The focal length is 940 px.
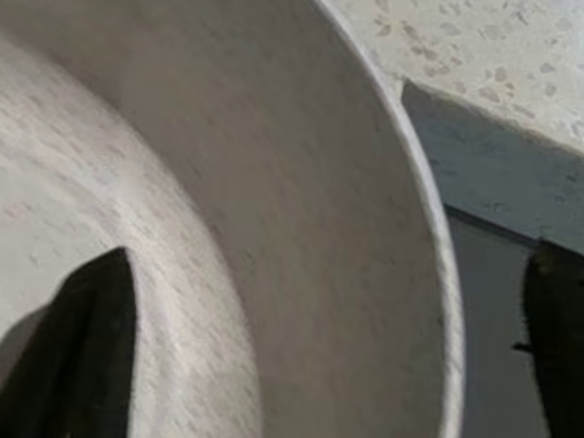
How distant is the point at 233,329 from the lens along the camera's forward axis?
0.160 metres

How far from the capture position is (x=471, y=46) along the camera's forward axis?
0.198 m

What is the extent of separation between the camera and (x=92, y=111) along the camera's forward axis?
6.44 inches

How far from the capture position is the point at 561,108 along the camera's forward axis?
20.1cm

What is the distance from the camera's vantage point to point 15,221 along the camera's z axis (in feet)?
0.517

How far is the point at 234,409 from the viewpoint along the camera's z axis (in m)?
0.156

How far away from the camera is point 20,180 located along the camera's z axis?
15.9cm

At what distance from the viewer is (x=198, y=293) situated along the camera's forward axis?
6.35 inches

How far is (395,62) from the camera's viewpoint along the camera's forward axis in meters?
0.191
